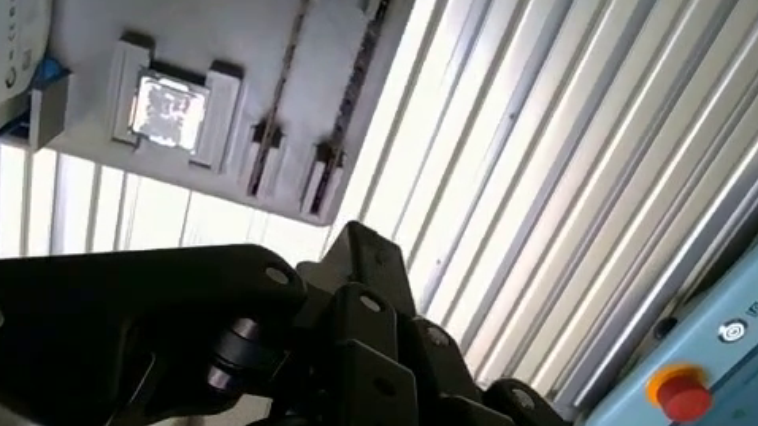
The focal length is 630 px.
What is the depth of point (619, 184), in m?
0.367
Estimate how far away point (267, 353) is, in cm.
11.2
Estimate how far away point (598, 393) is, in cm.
45.4
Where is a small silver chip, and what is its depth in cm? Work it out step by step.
Position in the image: (170, 106)
Opposite edges: (133, 102), (203, 120)
Size in pixels = √((203 − 133)² + (120 − 102)²) = 72 px
Real size ≈ 3.7 cm
Distance from the camera = focal length × real size ÷ size in pixels = 630 × 3.7 ÷ 72 = 32.4 cm
